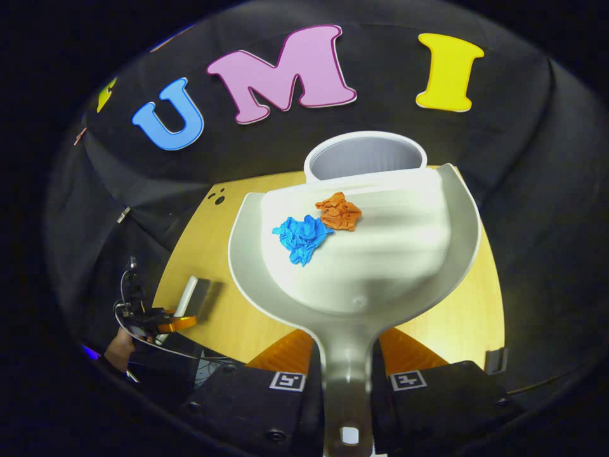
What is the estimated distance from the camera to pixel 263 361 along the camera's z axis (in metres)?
0.08

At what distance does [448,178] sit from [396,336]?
0.491ft

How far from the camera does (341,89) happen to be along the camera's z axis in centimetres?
36.9

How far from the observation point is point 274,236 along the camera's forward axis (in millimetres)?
199

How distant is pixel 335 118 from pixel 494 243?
0.76 meters

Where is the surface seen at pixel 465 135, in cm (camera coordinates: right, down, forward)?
(45.5, -32.6, 39.4)

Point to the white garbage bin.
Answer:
[365,156]

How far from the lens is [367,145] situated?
38.1 cm

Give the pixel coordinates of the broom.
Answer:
(188,297)

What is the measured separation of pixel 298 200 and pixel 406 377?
7.45 inches

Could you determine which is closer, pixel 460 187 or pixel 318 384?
pixel 318 384

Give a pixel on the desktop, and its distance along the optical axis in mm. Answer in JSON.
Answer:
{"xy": [477, 311], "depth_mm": 267}

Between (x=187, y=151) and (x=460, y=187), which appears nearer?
(x=460, y=187)

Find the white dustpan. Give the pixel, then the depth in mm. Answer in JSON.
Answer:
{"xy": [381, 266], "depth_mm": 143}

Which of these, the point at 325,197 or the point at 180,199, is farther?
the point at 180,199

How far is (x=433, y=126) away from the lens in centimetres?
41.0

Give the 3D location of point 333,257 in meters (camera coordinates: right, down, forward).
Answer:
(0.024, 0.027, 0.165)

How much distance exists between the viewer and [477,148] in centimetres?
41.9

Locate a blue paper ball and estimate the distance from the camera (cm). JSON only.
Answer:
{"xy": [302, 235], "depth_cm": 18.1}

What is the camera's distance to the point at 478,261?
13.25 inches

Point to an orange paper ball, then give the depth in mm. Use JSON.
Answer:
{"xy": [339, 211], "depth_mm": 179}

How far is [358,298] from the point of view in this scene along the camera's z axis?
0.451ft

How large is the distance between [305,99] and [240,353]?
70.4 cm
